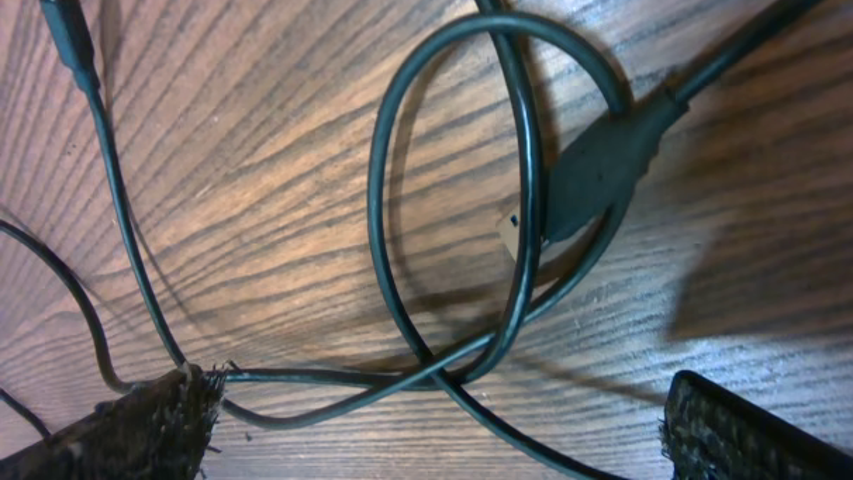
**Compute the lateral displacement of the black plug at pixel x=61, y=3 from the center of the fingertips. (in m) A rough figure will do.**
0.12 metres left

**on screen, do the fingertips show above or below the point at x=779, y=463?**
above

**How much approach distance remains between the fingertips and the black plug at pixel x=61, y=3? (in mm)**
78 millimetres

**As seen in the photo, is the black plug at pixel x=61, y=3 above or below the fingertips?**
above

